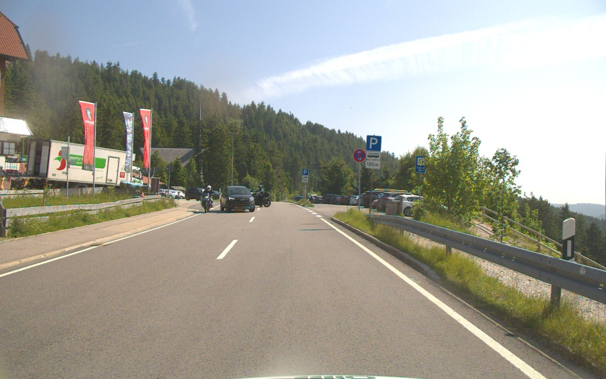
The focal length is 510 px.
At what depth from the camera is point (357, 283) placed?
826cm

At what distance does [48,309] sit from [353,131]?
58.9ft

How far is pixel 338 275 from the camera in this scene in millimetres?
8972

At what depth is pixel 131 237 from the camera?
15710 millimetres

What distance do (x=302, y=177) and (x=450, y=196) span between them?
95.2 ft

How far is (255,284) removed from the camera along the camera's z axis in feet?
26.6

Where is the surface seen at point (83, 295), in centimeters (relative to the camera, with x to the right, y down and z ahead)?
(-322, 148, 729)

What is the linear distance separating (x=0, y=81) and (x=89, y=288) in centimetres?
4237

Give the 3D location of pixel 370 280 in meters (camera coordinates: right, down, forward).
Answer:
(1.05, 1.51, 8.57)

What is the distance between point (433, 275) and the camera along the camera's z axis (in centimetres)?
912

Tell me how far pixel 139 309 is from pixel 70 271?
356cm

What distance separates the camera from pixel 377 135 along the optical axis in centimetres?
2028

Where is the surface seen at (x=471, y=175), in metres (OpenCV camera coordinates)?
(7.13, -0.46, 22.19)

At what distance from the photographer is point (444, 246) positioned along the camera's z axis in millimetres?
10376

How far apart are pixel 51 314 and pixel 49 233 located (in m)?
10.4

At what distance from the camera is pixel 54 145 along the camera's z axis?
1382 inches

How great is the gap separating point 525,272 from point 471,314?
1.01 metres

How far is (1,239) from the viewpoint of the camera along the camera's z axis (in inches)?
533

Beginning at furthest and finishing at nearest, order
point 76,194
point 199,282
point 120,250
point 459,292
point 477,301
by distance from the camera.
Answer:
1. point 76,194
2. point 120,250
3. point 199,282
4. point 459,292
5. point 477,301

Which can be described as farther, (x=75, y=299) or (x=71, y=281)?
(x=71, y=281)

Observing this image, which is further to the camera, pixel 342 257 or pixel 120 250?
pixel 120 250

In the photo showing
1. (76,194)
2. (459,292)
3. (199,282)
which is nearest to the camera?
(459,292)

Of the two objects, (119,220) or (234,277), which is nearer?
(234,277)
